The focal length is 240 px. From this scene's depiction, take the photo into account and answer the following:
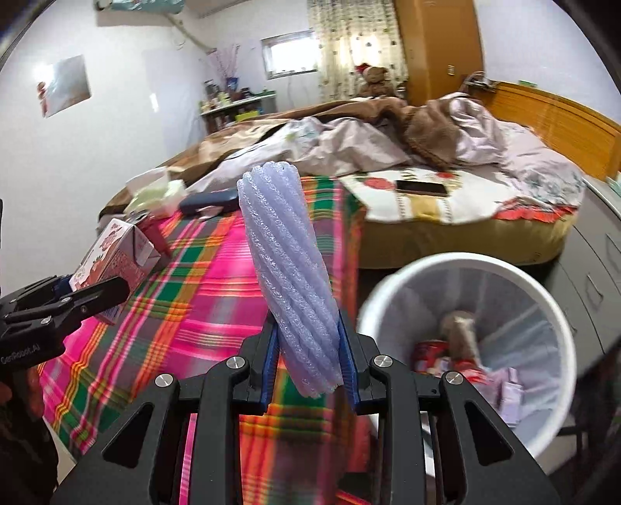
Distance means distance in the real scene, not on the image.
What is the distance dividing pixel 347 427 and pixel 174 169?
95.5cm

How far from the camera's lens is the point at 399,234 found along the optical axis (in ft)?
1.79

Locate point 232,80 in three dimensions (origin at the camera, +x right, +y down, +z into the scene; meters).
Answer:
(-0.795, -1.980, 2.029)

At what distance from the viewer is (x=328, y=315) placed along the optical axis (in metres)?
0.10

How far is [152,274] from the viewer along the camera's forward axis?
1.008 feet

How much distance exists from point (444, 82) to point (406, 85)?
0.70 metres

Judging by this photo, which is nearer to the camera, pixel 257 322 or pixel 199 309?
pixel 257 322

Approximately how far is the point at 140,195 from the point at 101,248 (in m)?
0.40

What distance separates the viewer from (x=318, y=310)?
0.320 feet

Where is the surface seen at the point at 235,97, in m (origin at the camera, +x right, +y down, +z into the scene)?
(-0.735, -1.706, 2.048)

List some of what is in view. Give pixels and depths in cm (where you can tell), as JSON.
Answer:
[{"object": "pale purple foam net sleeve", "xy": [287, 264]}, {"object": "bin", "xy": [392, 295], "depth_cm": 21.4}]

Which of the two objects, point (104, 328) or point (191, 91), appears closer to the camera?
point (104, 328)

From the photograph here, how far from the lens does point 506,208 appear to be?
0.47 m

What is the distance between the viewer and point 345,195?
414mm

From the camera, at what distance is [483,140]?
0.57 metres

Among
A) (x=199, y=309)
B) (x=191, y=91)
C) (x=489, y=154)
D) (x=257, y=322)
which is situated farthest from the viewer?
(x=191, y=91)

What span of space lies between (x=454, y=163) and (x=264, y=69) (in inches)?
92.57

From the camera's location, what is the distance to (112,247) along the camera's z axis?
12.5cm
